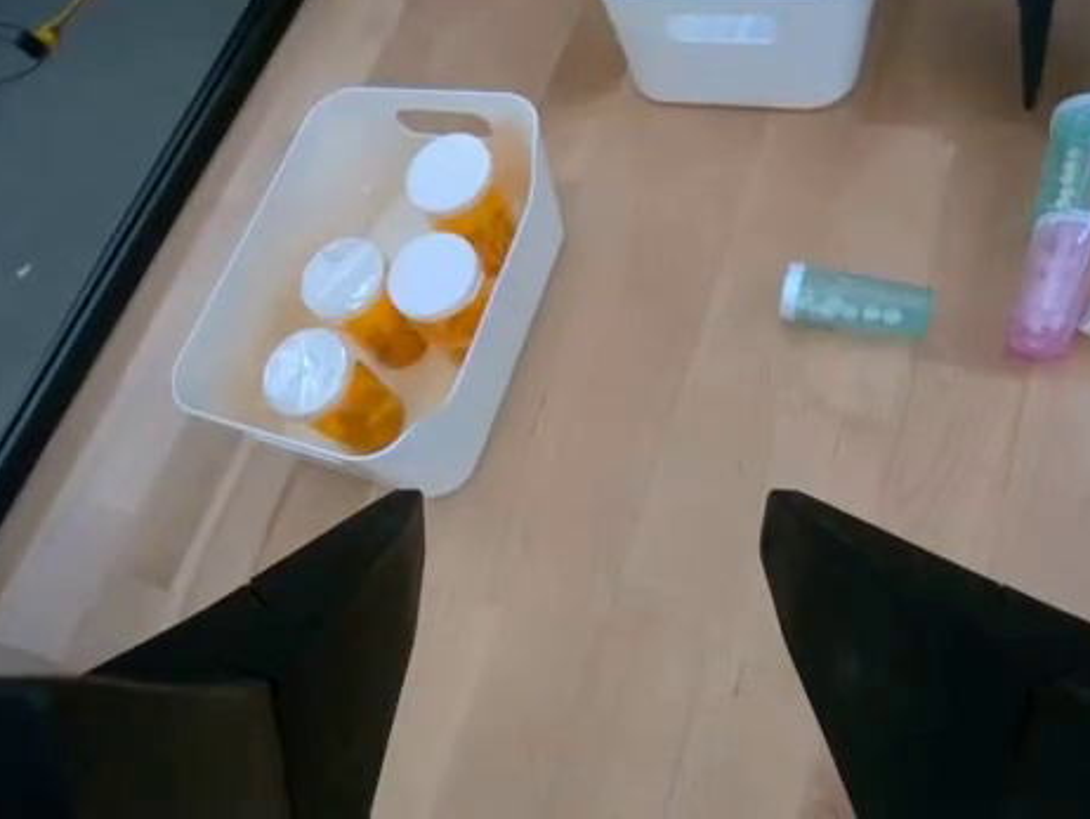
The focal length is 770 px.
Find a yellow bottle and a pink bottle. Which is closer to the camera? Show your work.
Yellow bottle: at (451, 180), depth ≈ 38.2 cm
Pink bottle: at (1069, 232), depth ≈ 32.6 cm
Comparison: 32.6 < 38.2
Closer to the camera: pink bottle
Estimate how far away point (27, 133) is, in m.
2.278
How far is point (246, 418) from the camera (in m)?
0.407
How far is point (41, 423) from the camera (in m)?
0.493
